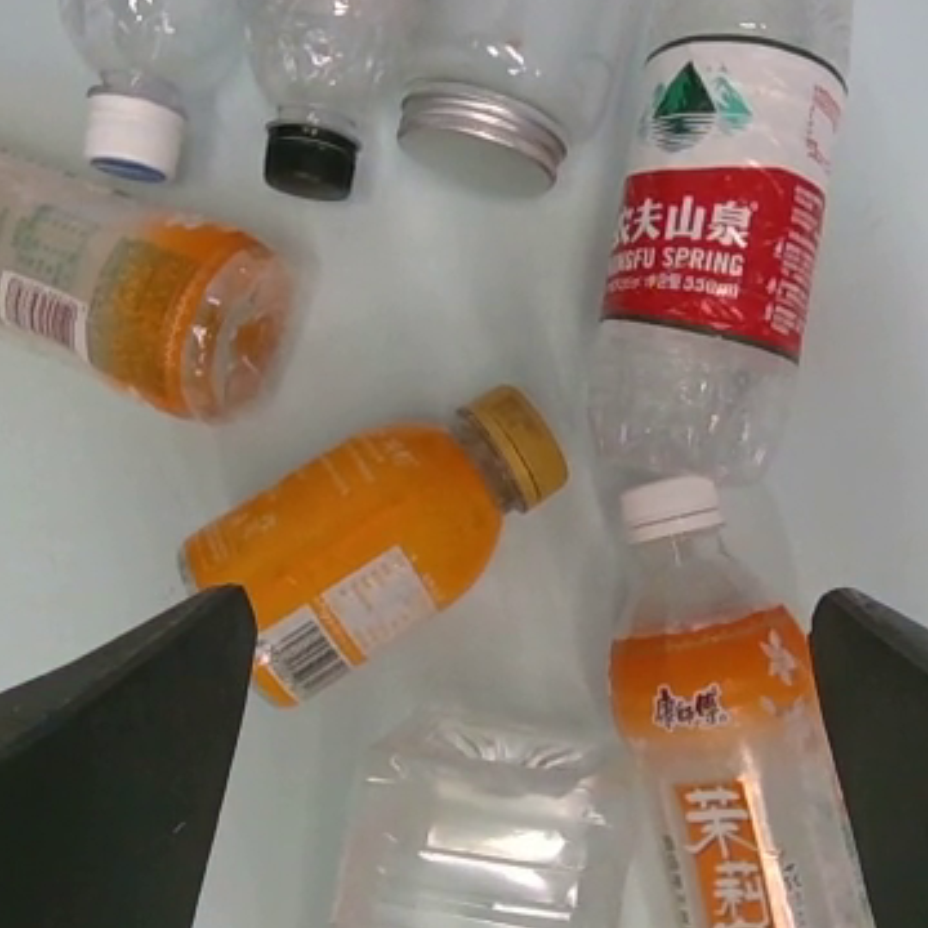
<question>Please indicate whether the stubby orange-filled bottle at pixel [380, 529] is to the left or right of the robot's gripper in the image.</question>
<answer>left</answer>
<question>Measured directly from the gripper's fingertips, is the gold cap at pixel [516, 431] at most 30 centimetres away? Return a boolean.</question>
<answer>true</answer>
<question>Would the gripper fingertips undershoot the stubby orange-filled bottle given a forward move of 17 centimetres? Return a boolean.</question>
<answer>false</answer>
